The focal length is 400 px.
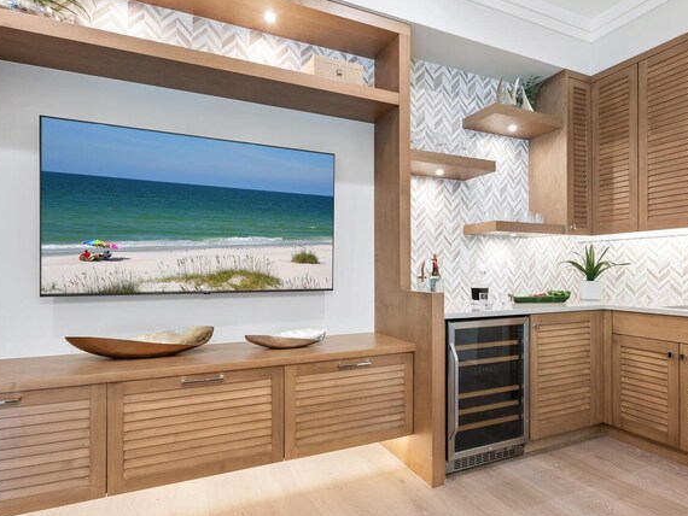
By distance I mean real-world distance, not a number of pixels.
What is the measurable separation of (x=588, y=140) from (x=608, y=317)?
4.59 ft

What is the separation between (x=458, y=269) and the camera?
3.02 m

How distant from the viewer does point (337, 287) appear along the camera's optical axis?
2.62 meters

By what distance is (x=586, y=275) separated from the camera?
10.5 feet

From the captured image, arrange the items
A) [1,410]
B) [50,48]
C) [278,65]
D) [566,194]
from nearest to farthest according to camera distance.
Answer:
[1,410] < [50,48] < [278,65] < [566,194]

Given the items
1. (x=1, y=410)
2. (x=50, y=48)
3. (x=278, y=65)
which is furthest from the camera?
(x=278, y=65)

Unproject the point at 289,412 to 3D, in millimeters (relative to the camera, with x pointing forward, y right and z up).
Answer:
(1945, -265, -752)

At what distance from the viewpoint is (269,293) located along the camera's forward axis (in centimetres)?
245

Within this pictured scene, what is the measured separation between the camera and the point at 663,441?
2.44 meters

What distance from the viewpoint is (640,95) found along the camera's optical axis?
9.44 ft

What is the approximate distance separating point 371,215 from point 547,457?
1917 mm

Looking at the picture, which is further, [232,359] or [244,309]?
[244,309]

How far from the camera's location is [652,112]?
280 centimetres

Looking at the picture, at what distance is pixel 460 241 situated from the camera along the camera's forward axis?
3052 mm

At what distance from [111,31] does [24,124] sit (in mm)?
615

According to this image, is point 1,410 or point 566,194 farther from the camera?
point 566,194

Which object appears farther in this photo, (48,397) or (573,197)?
(573,197)

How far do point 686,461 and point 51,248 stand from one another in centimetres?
368

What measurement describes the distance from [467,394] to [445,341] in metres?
0.37

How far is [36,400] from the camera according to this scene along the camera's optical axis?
1.56m

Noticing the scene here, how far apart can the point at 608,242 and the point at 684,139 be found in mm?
943

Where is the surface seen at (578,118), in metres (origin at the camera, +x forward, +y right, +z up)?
(3.16, 1.83, 1.09)

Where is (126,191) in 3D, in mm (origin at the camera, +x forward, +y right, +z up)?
(2111, -1123, 344)
